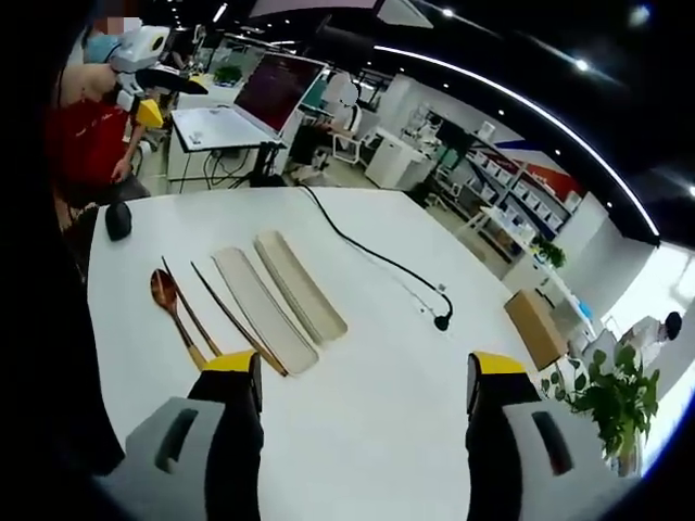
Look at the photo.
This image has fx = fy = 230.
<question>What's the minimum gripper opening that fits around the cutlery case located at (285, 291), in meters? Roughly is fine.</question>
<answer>Best guess: 0.05m.</answer>
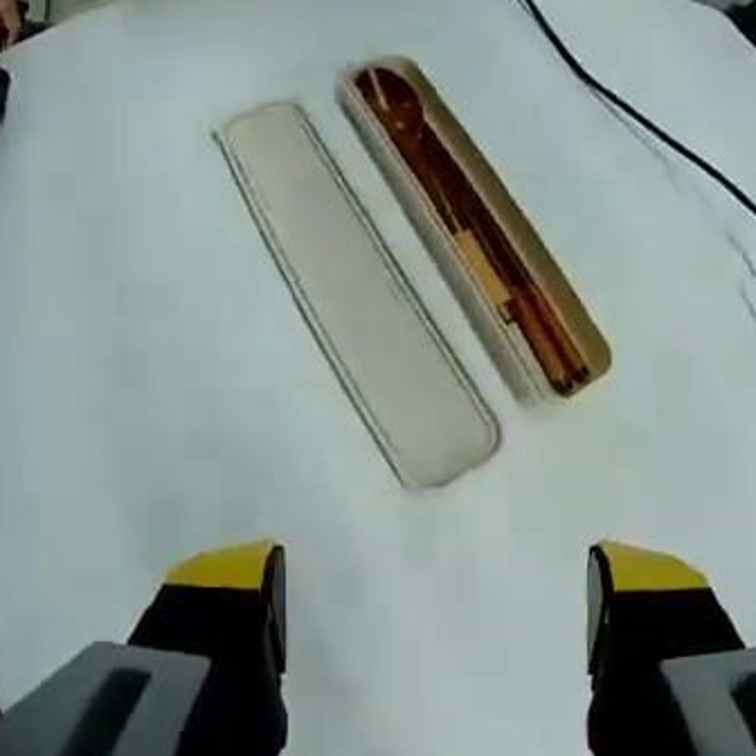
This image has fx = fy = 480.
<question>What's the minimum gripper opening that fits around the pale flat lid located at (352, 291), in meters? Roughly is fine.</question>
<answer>Best guess: 0.06m.</answer>
